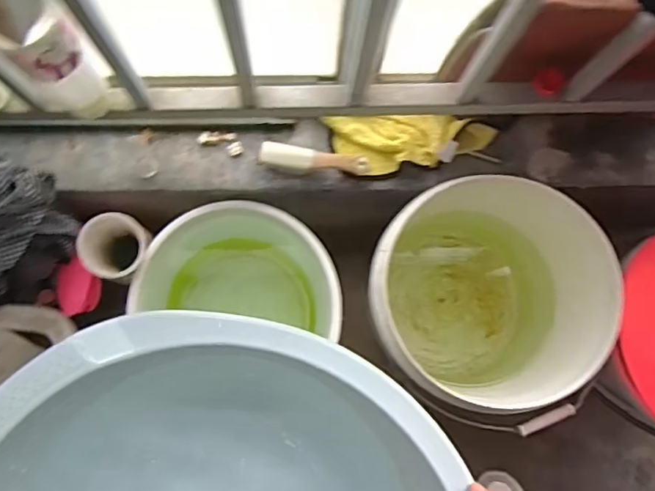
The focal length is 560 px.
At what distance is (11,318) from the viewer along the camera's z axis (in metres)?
0.813

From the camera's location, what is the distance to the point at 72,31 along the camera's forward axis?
516mm

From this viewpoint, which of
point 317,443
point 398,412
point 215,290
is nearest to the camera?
point 398,412

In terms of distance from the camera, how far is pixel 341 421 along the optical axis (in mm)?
496

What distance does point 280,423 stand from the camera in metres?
0.497

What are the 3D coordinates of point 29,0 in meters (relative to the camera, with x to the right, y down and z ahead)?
(-0.249, -0.205, 0.452)

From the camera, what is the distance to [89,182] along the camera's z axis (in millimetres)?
783

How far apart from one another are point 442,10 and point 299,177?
0.510 meters

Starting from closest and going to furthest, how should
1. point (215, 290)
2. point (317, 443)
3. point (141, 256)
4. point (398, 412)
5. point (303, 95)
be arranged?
point (398, 412), point (317, 443), point (303, 95), point (141, 256), point (215, 290)

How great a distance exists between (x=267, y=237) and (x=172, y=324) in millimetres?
606

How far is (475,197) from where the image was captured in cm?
100.9

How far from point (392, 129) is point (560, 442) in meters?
0.629

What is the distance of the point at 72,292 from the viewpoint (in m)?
0.819

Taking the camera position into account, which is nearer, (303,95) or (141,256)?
(303,95)

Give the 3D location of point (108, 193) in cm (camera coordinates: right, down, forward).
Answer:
(-32.5, -7.7, 81.3)

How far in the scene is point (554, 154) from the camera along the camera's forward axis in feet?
2.647

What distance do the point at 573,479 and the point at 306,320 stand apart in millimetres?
539

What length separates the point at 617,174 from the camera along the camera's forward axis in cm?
82.8

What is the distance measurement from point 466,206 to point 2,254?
0.738m

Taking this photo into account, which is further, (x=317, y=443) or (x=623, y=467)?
(x=623, y=467)

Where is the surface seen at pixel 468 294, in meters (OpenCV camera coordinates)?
(0.247, 0.087, 1.012)

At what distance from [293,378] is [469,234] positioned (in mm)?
615

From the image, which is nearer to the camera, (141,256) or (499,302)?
(141,256)
